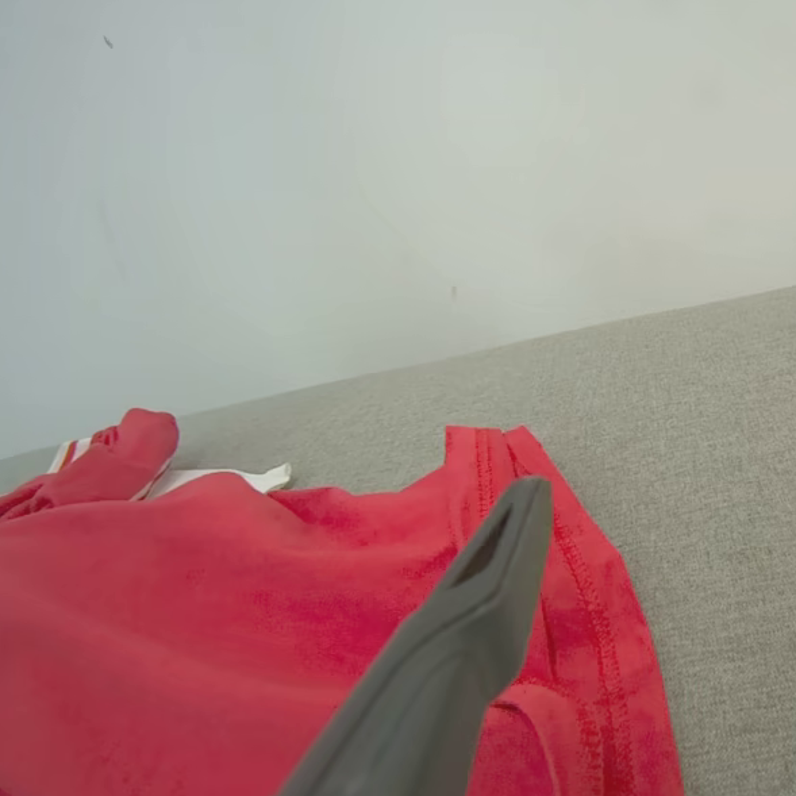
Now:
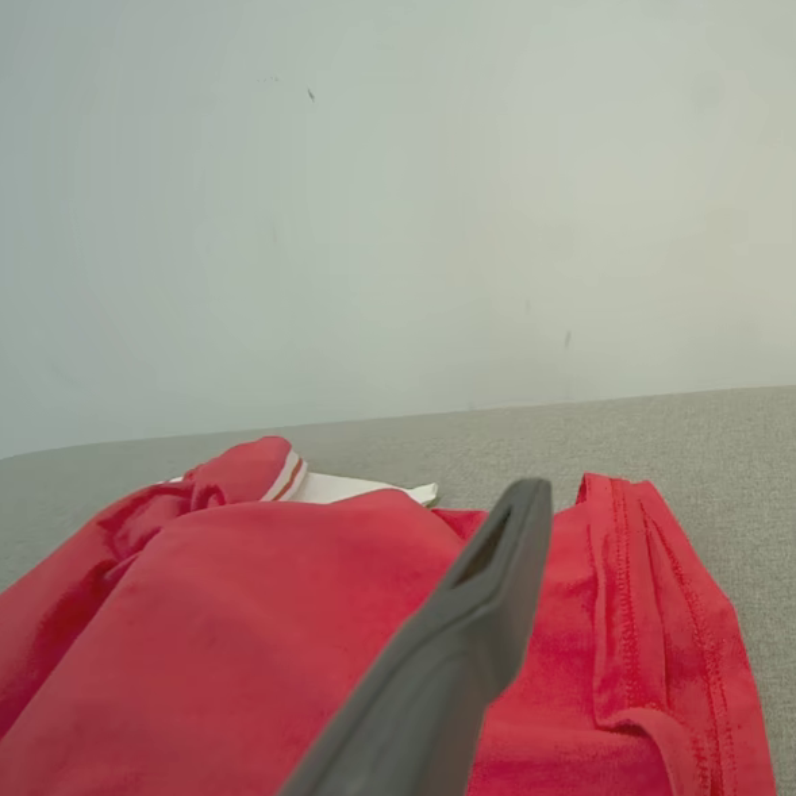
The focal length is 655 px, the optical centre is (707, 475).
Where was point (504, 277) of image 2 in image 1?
[368, 227]
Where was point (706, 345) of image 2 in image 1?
[604, 276]
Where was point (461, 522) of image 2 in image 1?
[305, 503]
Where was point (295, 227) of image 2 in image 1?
[120, 201]
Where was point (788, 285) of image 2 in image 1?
[682, 198]
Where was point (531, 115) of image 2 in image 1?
[363, 34]
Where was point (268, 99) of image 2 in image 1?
[59, 55]
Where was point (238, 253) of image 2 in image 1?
[63, 239]
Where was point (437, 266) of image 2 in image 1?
[289, 224]
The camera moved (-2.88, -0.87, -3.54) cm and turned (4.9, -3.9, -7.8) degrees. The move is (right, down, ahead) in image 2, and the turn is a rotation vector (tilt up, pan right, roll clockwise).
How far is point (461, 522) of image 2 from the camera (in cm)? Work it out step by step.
Match in image 1: (305, 503)
Lens distortion: small
Without the rotation = (305, 503) rotated by (-4.9, 3.9, 7.8) degrees = (359, 507)
Shift in x = 359 - 461 = -102 px
Pixels from centre = 359 - 707 = -348 px
Depth = (focal length * move right - pixels from centre * move ahead) / shift = (655 * (-2.88) - (-348) * (-3.54)) / (-102) = (-1886.4 - 1231.92) / (-102) = -3118.32 / (-102) = 30.6 cm
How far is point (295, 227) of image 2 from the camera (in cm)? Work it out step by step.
Match in image 1: (120, 201)
Lens distortion: too large to triangulate
Estimated depth: about 61.6 cm
